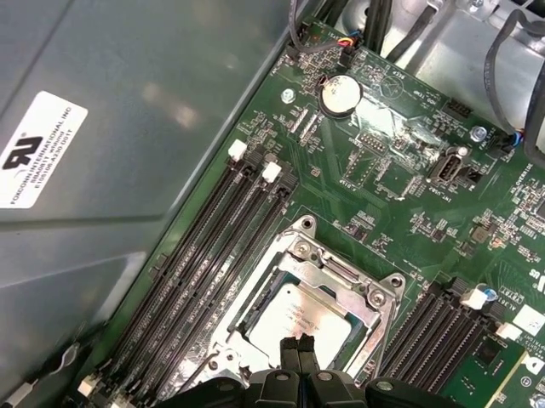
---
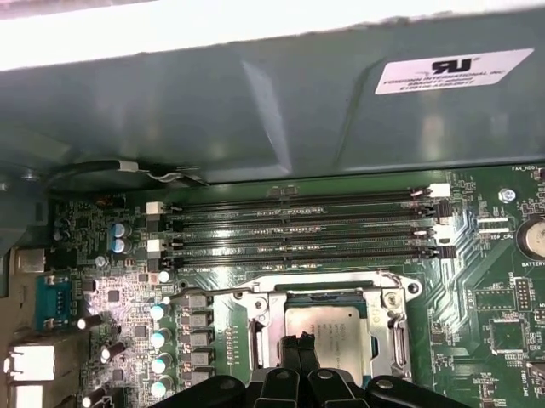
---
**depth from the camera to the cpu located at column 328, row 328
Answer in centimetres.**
17.4

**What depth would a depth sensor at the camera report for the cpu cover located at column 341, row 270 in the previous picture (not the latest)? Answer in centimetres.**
17.4

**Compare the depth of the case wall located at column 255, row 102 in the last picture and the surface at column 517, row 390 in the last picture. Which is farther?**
surface at column 517, row 390 in the last picture

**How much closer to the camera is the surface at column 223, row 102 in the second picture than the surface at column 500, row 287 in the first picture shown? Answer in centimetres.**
8.3

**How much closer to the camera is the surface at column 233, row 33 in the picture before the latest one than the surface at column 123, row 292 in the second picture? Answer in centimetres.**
6.7

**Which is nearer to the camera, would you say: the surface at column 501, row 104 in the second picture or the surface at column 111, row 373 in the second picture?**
surface at column 501, row 104 in the second picture

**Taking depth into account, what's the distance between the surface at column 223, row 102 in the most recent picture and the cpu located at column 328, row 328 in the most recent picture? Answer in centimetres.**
13.1

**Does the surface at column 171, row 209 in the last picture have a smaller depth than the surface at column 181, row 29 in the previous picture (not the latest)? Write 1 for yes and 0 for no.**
0

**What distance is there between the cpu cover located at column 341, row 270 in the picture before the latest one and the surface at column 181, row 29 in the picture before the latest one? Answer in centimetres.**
12.9

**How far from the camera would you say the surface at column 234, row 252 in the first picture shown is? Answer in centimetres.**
18.3

